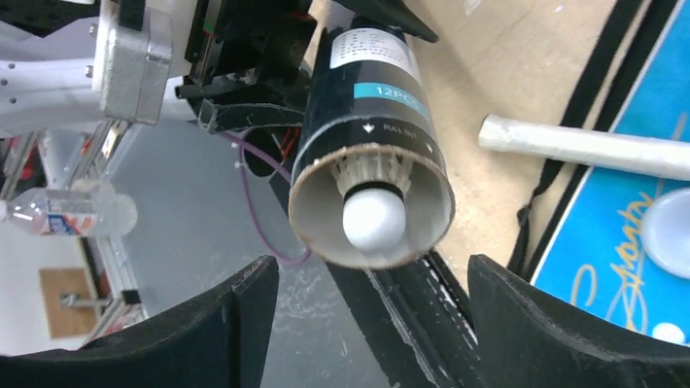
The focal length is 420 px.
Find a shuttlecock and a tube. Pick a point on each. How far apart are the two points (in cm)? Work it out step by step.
Shuttlecock: at (374, 220), depth ≈ 15.5 cm
Tube: at (370, 124), depth ≈ 16.1 cm
Offset across the image ≈ 3.6 cm
Depth offset = 16.1 - 15.5 = 0.6 cm
Total distance = √(offset across the image² + depth offset²) = √(3.6² + 0.6²) = 3.6 cm
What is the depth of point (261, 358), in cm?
12.8
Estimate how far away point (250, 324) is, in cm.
11.6
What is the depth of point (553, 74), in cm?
36.4
